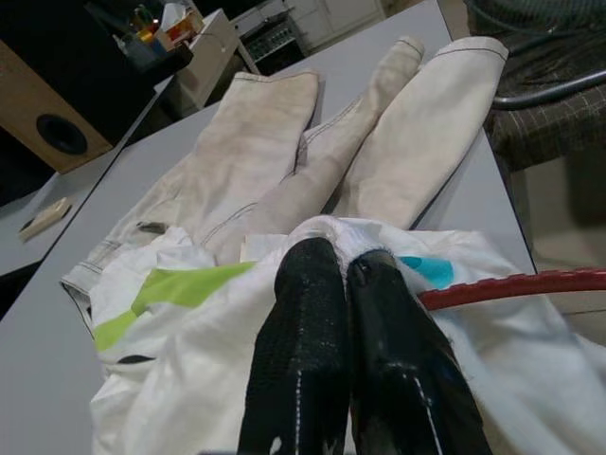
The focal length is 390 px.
- Please compare the spot at pixel (233,89) and the spot at pixel (136,288) and say which is nearer to the camera.
= spot at pixel (136,288)
- Are the camera and the spot at pixel (479,227) separated by more than 10 cm? Answer yes or no.
= yes
- Is the spot at pixel (403,158) out past 55 cm from the camera? Answer yes or no.
= no
- So which is further, the spot at pixel (365,341) or the spot at pixel (580,139)?
= spot at pixel (580,139)
- What distance separates the spot at pixel (345,163) from the camera? (in cm)
= 34.2
- What is the true 3D distance from the spot at pixel (365,341) to the spot at pixel (233,89)? (in cm)
= 66.4
